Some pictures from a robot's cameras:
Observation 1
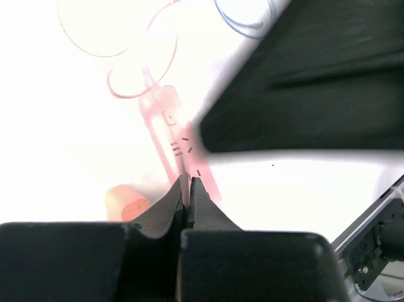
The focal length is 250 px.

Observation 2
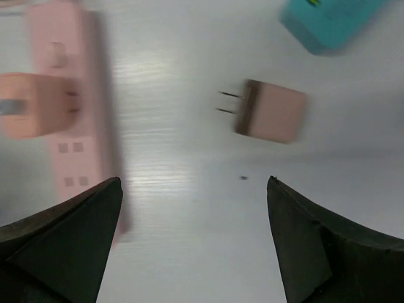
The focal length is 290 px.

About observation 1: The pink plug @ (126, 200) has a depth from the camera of 24.7 cm.
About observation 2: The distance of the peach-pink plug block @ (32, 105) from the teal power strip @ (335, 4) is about 21.1 cm.
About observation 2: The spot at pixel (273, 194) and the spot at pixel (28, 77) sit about 16.5 cm from each other.
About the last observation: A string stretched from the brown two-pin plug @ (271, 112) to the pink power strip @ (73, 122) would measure 15.3 cm.
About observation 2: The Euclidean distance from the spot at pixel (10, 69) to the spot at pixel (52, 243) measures 23.5 cm.
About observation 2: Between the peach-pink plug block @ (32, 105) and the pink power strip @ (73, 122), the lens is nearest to the peach-pink plug block.
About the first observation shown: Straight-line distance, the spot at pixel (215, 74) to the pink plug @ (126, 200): 21.2 cm.
